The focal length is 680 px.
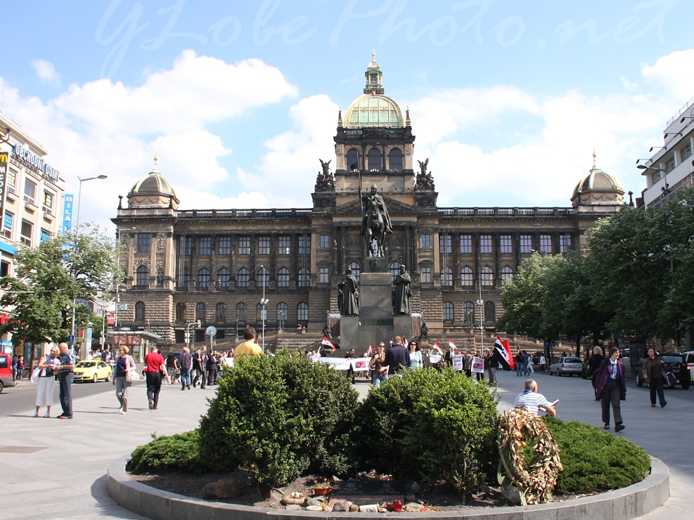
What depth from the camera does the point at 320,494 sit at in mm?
7698

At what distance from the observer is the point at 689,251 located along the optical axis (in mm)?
36769

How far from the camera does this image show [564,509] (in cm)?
679

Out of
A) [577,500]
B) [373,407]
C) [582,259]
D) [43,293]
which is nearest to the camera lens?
[577,500]

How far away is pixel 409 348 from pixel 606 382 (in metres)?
6.18

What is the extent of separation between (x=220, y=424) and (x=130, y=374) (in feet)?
44.2

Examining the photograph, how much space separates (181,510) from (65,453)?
20.1 ft

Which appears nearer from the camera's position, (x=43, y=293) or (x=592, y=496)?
(x=592, y=496)

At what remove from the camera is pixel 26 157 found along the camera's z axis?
5659 cm

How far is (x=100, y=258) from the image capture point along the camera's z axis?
48.0 metres

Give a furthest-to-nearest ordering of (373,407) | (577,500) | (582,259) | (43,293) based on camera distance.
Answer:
(582,259) → (43,293) → (373,407) → (577,500)

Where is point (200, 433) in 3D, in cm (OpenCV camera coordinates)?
(-169, 201, 790)

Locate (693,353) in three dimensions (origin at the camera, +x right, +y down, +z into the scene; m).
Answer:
(16.97, 4.60, 32.48)

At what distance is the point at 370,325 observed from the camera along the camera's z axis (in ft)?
88.9

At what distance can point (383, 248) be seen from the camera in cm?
2947

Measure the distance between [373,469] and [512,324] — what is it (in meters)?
61.4

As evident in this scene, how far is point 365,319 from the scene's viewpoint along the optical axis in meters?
27.2

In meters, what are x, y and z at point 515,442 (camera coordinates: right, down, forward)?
(1.77, 1.92, 7.06)

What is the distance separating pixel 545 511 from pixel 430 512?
116 cm

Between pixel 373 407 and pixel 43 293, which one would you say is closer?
pixel 373 407

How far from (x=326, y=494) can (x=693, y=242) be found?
36.3 m

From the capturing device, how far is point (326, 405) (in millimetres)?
7764

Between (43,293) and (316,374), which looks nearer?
(316,374)
